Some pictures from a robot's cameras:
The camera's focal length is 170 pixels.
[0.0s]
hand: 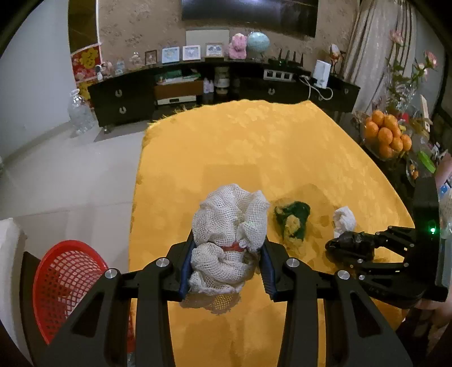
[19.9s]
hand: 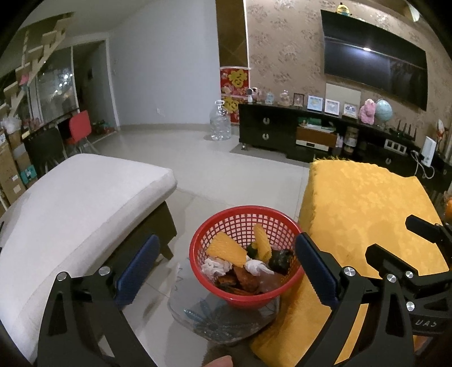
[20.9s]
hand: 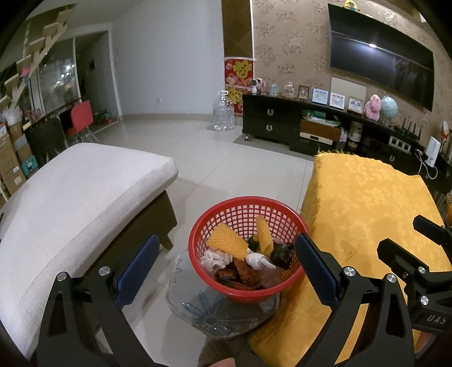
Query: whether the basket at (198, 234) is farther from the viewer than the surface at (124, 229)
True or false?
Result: False.
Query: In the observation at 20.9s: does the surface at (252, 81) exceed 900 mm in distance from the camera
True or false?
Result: True.
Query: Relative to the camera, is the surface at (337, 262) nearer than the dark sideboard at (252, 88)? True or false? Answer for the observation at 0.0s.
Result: True.
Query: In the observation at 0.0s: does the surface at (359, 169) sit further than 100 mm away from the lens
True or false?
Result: True.
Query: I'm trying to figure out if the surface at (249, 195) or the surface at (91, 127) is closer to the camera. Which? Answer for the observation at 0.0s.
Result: The surface at (249, 195).
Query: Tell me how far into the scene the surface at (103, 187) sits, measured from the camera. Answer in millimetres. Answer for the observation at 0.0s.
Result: 770 mm.
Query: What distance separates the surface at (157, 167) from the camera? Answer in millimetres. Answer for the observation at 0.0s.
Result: 301 mm.
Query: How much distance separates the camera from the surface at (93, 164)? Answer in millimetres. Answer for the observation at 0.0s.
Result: 887 mm.
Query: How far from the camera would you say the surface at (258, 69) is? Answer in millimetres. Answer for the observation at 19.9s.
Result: 1482 mm.
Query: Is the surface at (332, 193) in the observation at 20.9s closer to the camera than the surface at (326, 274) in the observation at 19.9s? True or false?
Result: False.
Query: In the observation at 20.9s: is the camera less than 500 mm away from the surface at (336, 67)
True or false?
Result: False.
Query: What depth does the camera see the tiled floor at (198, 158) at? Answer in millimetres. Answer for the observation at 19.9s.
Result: 1532 mm.
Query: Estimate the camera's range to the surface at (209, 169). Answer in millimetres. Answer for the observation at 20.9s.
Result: 1220 mm.
